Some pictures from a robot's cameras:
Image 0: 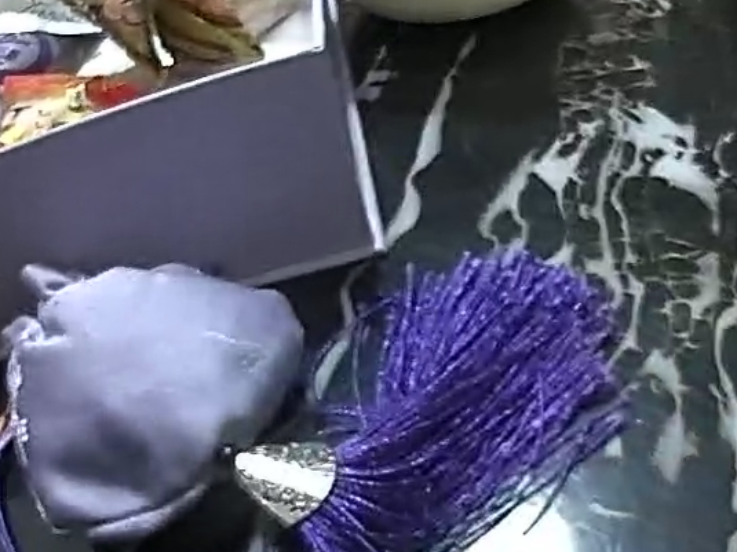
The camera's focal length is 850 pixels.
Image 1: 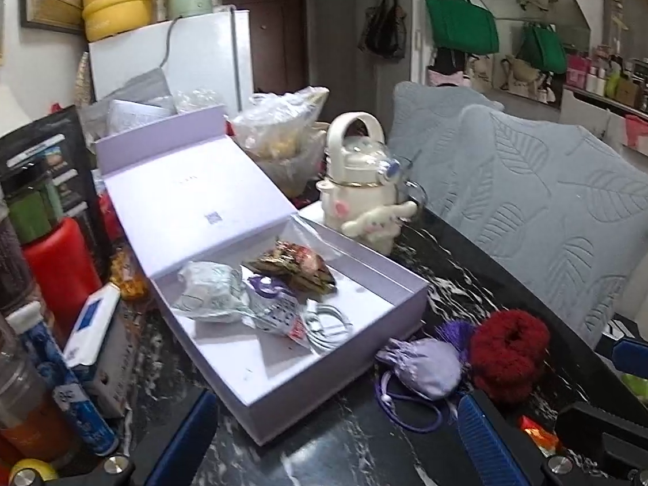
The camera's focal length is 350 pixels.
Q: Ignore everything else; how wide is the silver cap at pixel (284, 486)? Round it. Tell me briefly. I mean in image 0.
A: Something like 2 centimeters.
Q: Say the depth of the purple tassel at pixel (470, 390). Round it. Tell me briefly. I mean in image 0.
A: 17 centimeters from the camera.
